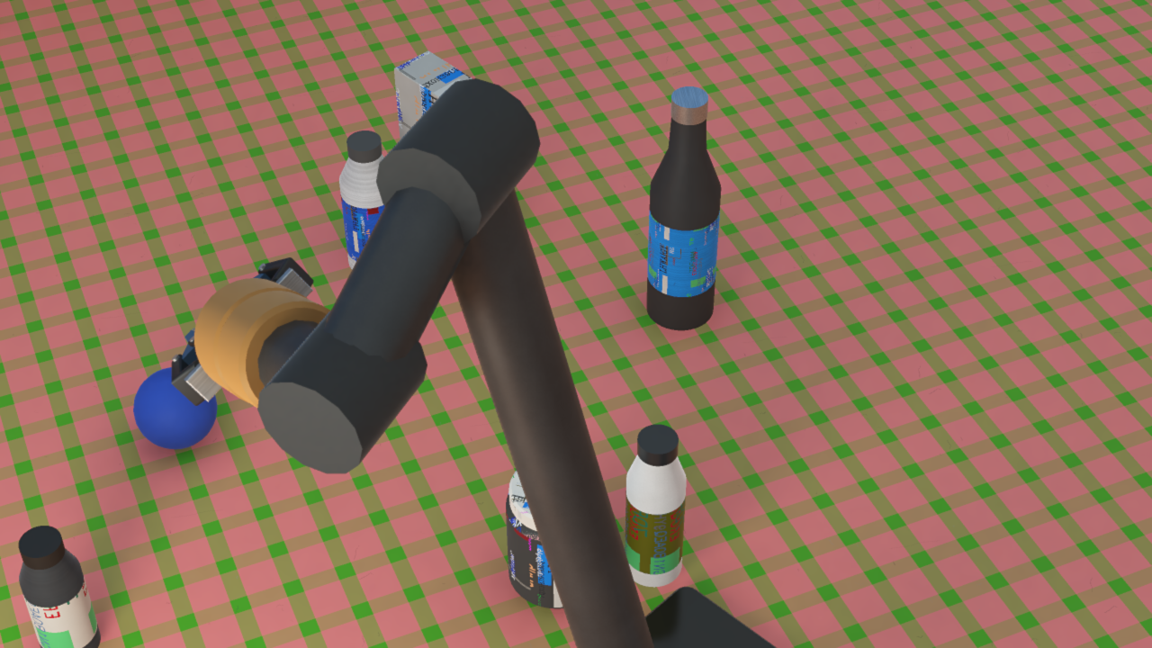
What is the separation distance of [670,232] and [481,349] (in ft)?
1.92

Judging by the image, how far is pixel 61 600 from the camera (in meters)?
1.31

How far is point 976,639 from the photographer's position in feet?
4.52

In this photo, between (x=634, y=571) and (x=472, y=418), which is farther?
(x=472, y=418)

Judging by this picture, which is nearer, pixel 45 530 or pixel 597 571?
pixel 597 571

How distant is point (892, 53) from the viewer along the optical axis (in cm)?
193.6

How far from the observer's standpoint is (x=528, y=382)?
99.4cm

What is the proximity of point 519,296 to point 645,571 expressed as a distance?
0.49m

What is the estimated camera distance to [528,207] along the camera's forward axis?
1751 millimetres

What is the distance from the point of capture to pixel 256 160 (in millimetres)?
1805

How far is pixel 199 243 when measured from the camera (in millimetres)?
1714

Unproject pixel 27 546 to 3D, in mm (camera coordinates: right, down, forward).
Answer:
(-386, 157, 1296)

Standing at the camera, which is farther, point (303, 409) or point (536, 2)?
point (536, 2)

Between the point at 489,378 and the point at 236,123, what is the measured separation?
926 mm

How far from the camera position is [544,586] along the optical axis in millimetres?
1376

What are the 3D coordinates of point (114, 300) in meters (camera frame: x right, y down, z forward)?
(-0.415, -0.021, 1.657)

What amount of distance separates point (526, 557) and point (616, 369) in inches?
10.76
